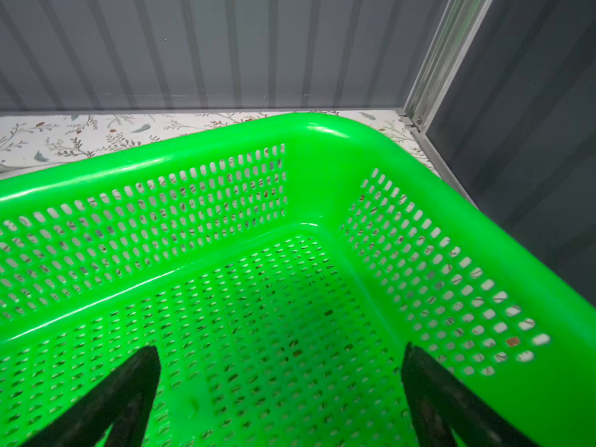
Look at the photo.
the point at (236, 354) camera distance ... 0.182 metres
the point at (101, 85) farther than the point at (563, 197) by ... 0.097 metres
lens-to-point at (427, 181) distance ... 0.168 metres
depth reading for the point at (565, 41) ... 0.255 metres
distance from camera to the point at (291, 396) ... 0.171 metres
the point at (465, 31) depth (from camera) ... 0.351 metres
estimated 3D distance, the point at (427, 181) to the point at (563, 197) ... 0.201 metres
